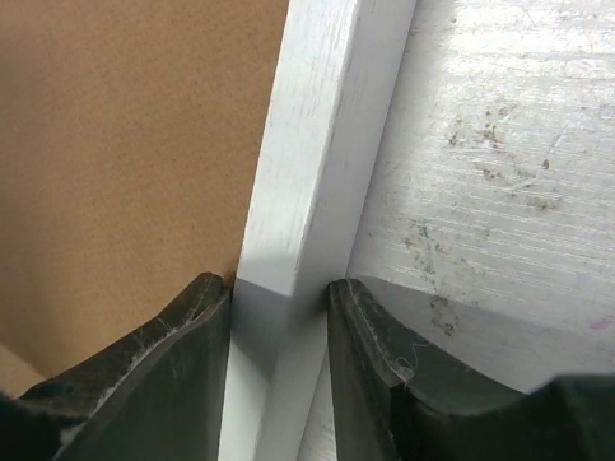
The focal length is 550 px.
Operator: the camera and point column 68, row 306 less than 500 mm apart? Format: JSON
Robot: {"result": true}
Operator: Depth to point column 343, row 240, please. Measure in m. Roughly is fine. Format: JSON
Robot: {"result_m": 0.14}
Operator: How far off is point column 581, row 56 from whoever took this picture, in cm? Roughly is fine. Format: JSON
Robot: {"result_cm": 11}
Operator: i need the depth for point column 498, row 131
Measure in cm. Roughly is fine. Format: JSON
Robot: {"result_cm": 12}
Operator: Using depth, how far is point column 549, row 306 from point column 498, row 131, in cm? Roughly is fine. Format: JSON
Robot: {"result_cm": 4}
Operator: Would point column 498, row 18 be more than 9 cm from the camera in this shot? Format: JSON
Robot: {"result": true}
